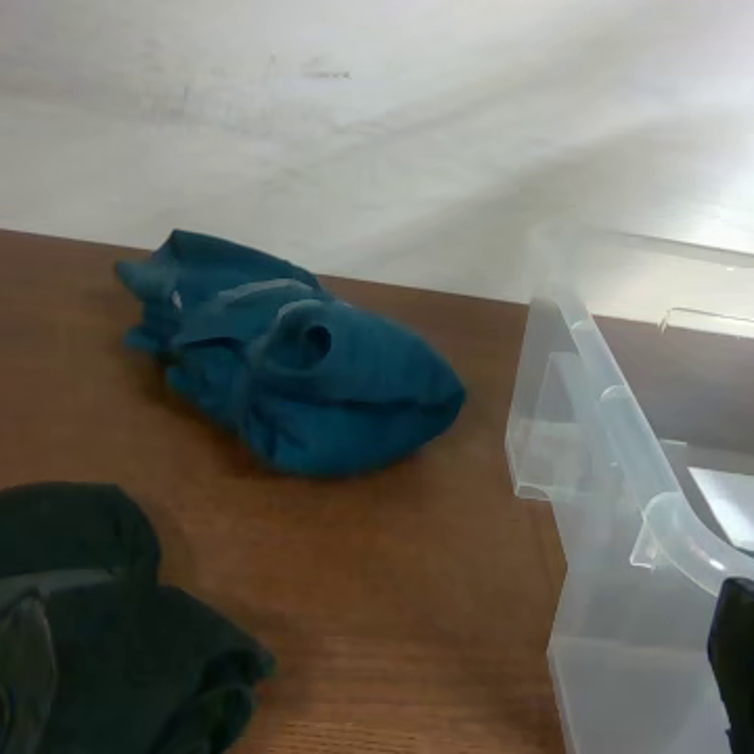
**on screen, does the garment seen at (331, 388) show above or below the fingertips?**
above

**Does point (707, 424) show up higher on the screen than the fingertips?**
yes

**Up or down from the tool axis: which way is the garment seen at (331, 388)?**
down

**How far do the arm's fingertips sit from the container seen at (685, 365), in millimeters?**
389

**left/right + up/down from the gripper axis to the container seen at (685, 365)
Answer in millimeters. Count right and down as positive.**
189, 111

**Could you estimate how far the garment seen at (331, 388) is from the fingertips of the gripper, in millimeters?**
268

